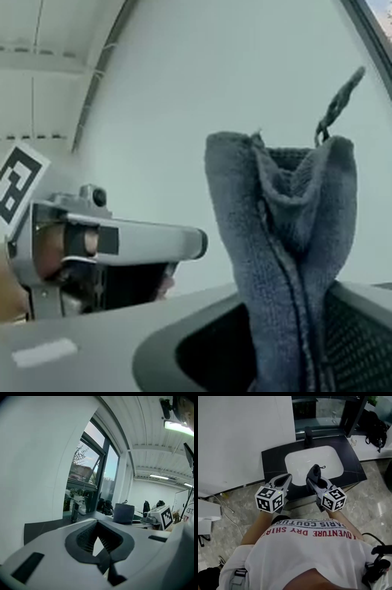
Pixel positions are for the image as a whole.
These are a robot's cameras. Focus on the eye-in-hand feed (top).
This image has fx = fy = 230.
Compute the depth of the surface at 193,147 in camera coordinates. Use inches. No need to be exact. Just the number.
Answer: 40
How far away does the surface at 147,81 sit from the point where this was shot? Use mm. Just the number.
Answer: 1357
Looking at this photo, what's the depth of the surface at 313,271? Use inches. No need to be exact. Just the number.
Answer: 3
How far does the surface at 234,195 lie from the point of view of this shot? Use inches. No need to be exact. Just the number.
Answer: 3
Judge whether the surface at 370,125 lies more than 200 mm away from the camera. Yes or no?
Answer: yes
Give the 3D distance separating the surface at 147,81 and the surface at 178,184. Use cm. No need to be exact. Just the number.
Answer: 68
